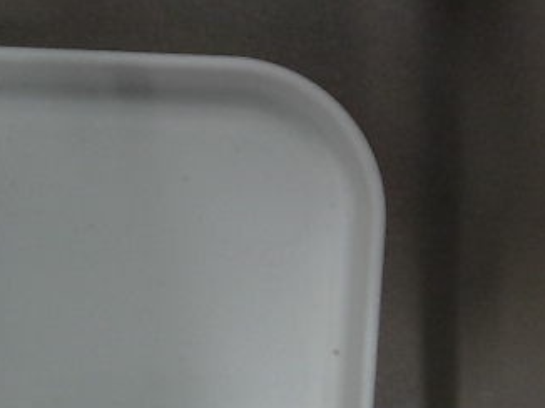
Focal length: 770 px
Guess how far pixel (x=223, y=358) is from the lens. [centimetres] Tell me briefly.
About 18.7 cm from the camera.
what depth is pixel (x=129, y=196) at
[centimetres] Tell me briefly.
18.2 cm or so.
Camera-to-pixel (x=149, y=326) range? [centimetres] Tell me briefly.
Around 18.5 cm.
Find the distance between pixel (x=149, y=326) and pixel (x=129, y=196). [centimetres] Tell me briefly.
approx 3.2 cm
